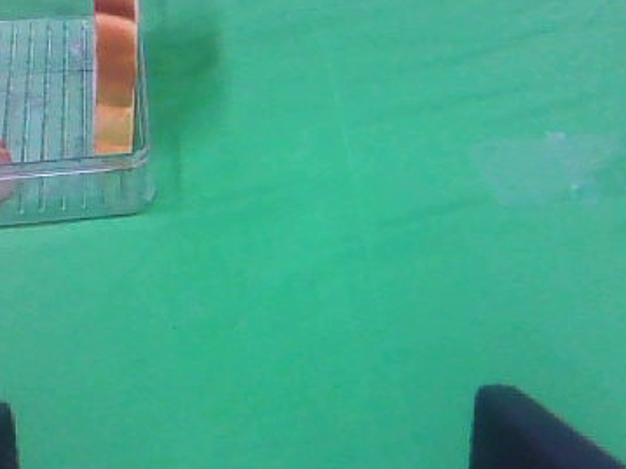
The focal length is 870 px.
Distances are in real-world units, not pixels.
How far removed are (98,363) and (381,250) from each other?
152 millimetres

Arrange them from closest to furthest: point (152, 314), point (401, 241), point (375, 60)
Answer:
point (152, 314), point (401, 241), point (375, 60)

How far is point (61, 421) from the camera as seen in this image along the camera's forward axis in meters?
0.38

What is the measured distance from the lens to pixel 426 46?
547 millimetres

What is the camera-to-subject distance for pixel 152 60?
0.53m

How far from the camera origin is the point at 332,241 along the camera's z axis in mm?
448

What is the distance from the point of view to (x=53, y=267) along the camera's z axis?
1.401ft

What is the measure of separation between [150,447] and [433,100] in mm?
263

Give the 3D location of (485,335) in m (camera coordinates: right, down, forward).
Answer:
(0.080, 0.047, 0.419)

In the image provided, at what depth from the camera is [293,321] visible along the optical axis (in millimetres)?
416

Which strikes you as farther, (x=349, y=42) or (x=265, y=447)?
(x=349, y=42)

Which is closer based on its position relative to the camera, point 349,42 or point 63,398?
point 63,398

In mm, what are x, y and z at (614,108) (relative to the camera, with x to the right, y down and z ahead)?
(171, -72, 519)

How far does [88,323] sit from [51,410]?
0.05 metres

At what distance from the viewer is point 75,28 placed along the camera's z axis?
541mm

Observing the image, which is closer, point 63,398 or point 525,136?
point 63,398

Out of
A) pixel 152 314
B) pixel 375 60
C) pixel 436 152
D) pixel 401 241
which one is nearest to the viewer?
pixel 152 314

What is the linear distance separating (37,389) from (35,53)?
235mm

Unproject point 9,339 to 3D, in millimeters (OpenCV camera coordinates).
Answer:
(-143, 49, 400)

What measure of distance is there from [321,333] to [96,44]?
0.17 meters

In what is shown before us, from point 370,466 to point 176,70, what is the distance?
0.27 metres

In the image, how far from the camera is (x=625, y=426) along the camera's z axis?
1.293 ft

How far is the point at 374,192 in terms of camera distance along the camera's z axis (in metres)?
0.47
